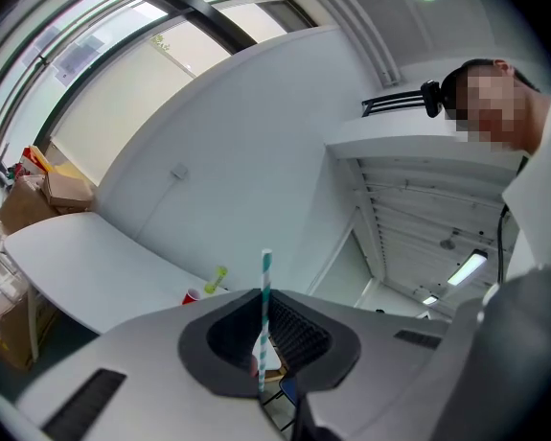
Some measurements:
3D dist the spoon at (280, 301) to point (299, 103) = not in the image
more distant of the cup at (192, 296) / point (332, 212) = point (332, 212)
point (310, 191) vs point (306, 271) nearer = point (310, 191)
point (235, 198) depth from viewpoint = 0.99 meters
